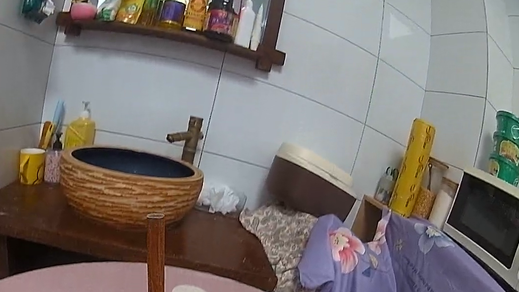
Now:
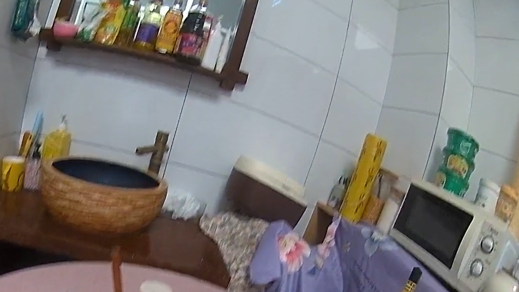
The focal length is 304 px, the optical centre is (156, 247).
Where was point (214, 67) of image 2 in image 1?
[248, 46]
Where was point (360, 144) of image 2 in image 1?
[407, 131]
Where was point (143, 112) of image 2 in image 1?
[173, 97]
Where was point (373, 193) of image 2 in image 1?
[423, 185]
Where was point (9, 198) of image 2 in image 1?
[27, 192]
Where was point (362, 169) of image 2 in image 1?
[412, 158]
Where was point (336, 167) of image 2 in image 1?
[382, 156]
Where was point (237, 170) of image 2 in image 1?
[281, 157]
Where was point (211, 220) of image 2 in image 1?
[252, 214]
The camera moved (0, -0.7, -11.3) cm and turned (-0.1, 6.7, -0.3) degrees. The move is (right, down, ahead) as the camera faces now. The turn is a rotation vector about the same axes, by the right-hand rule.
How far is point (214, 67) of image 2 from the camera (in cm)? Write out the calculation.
Same point in image 1: (248, 46)
Lens distortion: too large to triangulate
Depth ≈ 90.8 cm
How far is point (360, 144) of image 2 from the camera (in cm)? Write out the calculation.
Same point in image 1: (407, 131)
Lens distortion: too large to triangulate
Depth ≈ 109.9 cm
